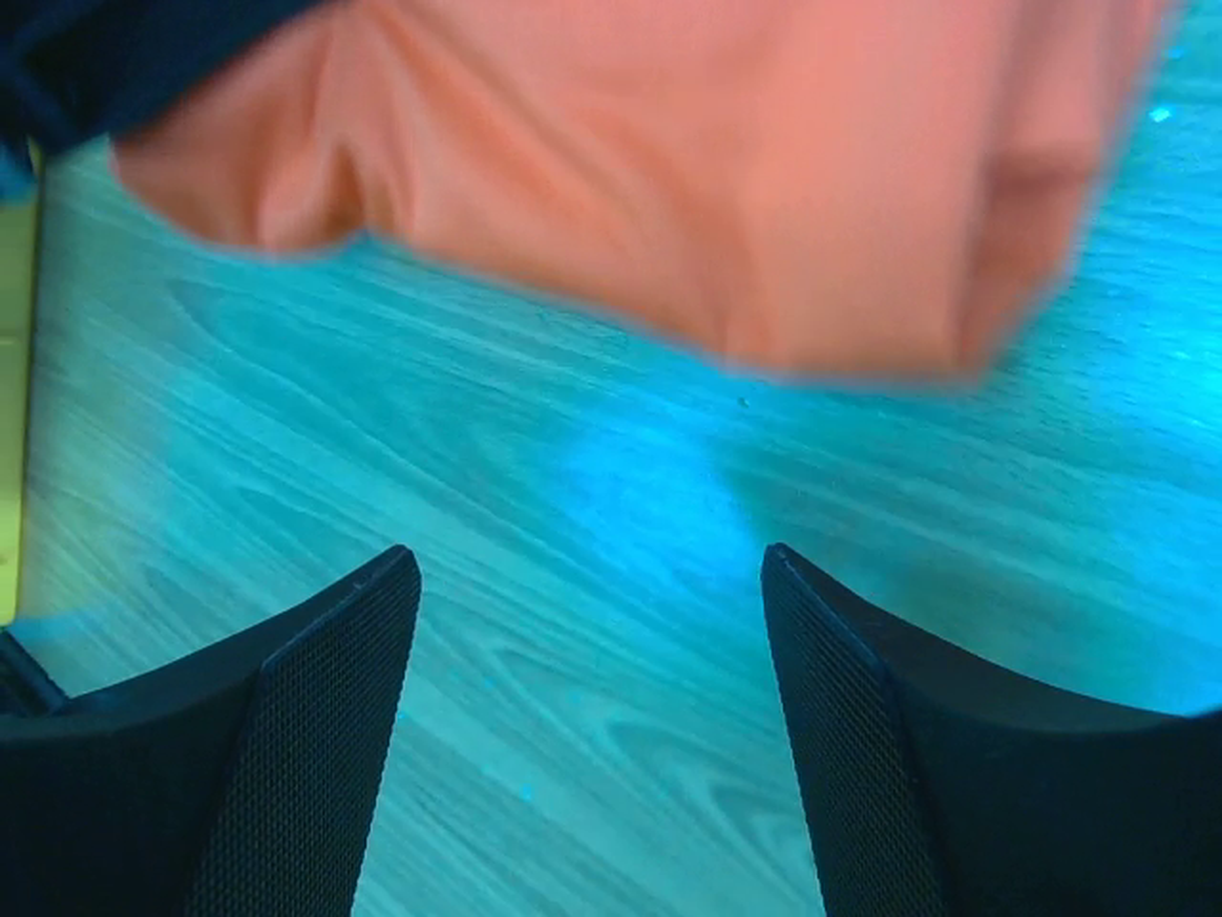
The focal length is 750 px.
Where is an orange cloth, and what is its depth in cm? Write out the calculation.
Pixel: (388, 123)
Edges: (130, 188), (1093, 188)
Size in the image = 1093 - 130 = 963 px
Actual size ≈ 24.0 cm
Depth = focal length × actual size / size in the image = 750 × 24.0 / 963 = 18.7 cm
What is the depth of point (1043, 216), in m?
0.147
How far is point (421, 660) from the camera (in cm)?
26.4
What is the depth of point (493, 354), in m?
0.234
